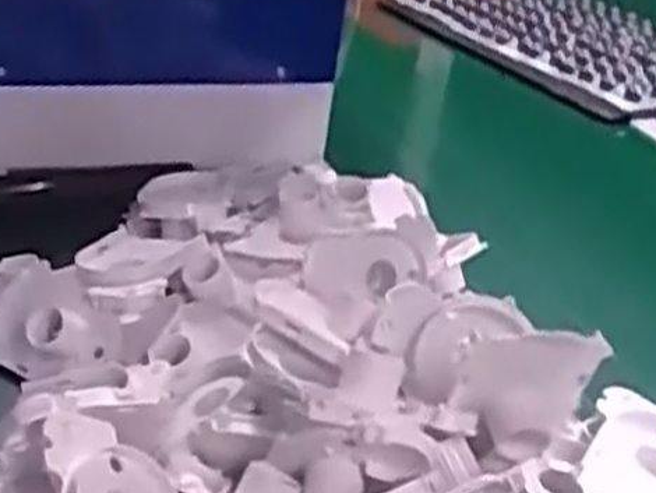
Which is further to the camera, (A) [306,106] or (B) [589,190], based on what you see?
(B) [589,190]

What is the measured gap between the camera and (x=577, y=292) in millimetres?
1706

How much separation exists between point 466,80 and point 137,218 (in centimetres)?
89.3

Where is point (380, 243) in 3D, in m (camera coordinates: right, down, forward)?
(0.031, -0.001, 0.655)

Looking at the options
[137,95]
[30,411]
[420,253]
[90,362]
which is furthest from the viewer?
[137,95]

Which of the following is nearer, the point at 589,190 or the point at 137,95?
the point at 137,95

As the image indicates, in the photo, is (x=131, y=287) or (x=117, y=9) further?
(x=117, y=9)

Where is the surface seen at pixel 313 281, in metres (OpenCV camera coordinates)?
(-0.009, 0.021, 0.646)

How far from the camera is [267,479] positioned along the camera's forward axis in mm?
492

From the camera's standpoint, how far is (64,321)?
59.1 cm

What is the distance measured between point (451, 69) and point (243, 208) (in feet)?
2.61

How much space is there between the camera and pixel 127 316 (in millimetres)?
614

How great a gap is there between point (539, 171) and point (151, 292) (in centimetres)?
106.9

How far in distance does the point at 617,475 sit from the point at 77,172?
46.2 centimetres

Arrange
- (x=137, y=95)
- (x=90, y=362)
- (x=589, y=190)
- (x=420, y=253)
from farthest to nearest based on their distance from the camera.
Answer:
(x=589, y=190) > (x=137, y=95) > (x=420, y=253) > (x=90, y=362)

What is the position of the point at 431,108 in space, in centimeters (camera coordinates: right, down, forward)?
(14.5, -19.5, 156.1)

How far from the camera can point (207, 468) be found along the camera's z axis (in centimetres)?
51.4

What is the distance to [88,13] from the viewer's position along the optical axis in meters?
0.81

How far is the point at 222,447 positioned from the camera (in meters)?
0.51

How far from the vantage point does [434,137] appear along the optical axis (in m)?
1.61

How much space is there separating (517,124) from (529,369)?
1093 millimetres

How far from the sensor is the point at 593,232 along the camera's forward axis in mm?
1632

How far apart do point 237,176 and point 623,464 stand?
36.5cm
